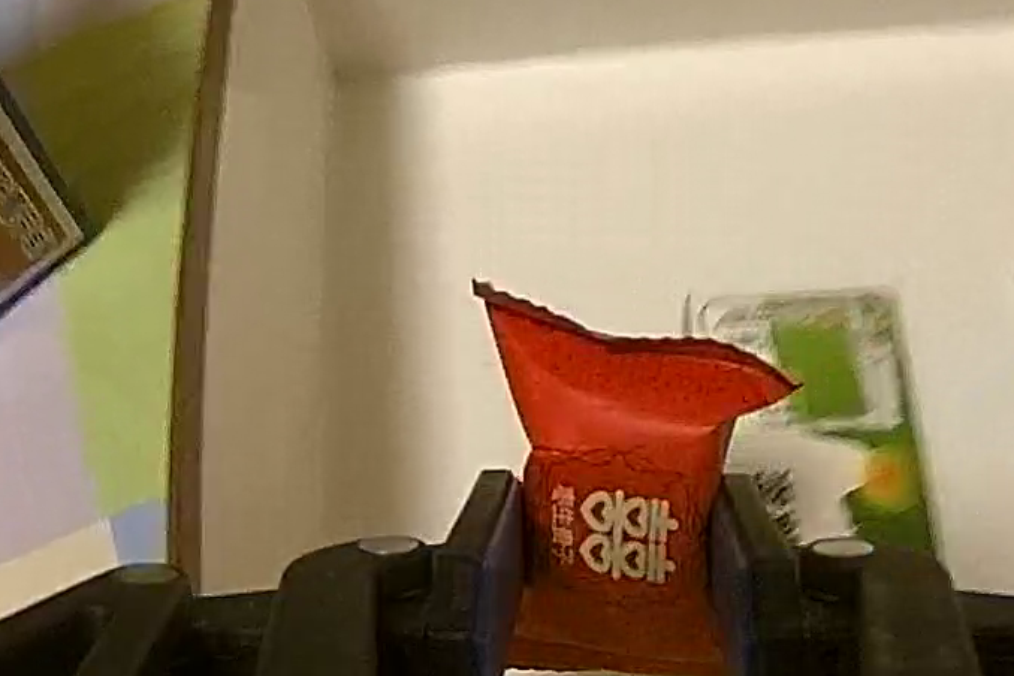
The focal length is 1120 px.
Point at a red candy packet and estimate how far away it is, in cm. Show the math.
Location: (628, 422)
Opposite edges: (554, 667), (634, 339)
Span in pixels = √((634 − 554)² + (667 − 339)²) = 338 px
Real span ≈ 4.6 cm
Depth = focal length × real span ÷ span in pixels = 1120 × 4.6 ÷ 338 = 15.2 cm
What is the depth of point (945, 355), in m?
0.303
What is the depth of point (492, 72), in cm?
34.9
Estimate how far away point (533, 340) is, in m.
0.152
